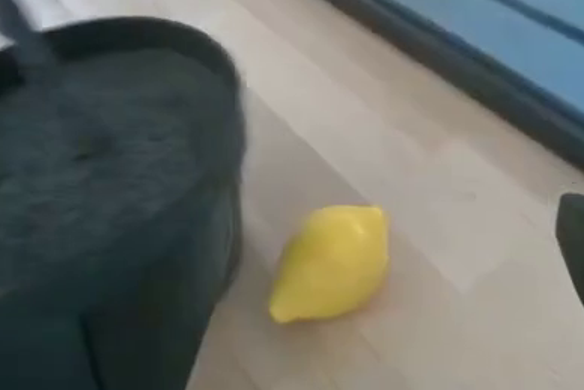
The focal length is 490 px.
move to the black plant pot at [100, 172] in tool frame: 109 millimetres left, 21 millimetres down and 75 millimetres forward
